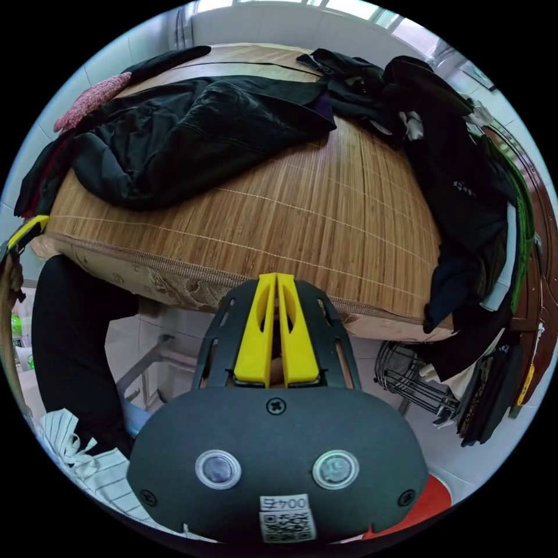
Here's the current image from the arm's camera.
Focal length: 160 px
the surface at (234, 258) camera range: 6.8 in
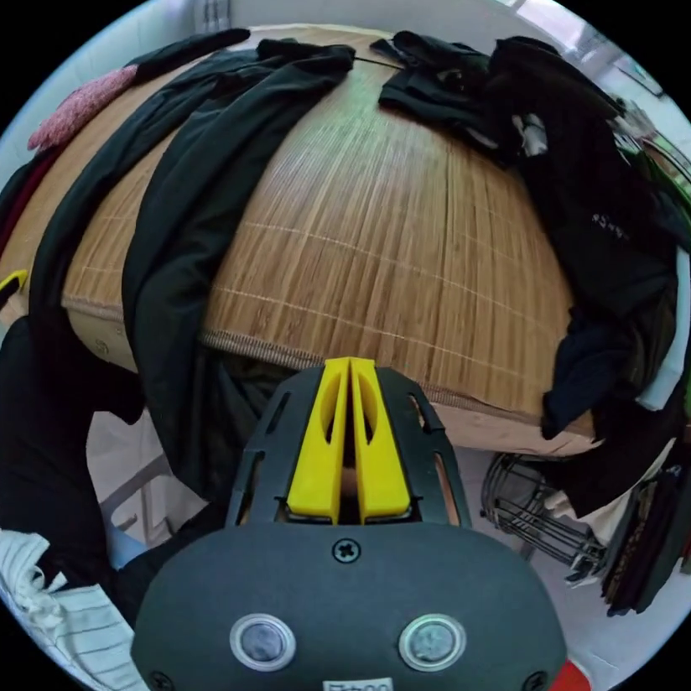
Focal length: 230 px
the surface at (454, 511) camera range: 2.1 in
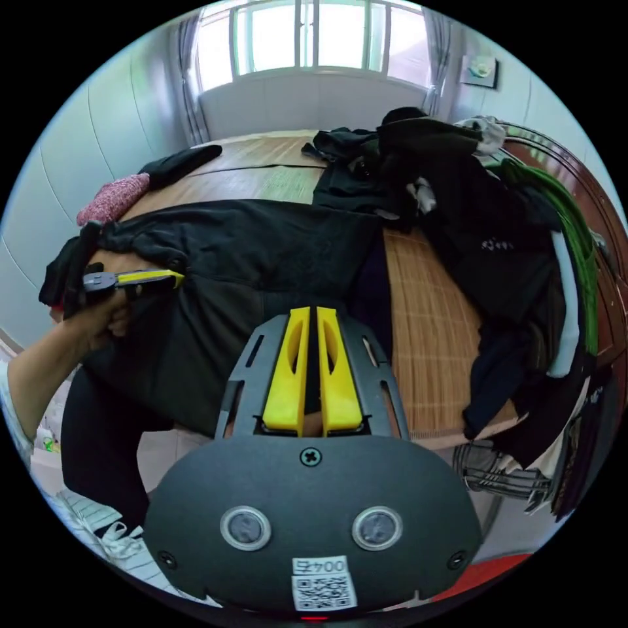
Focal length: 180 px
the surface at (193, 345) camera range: 8.9 in
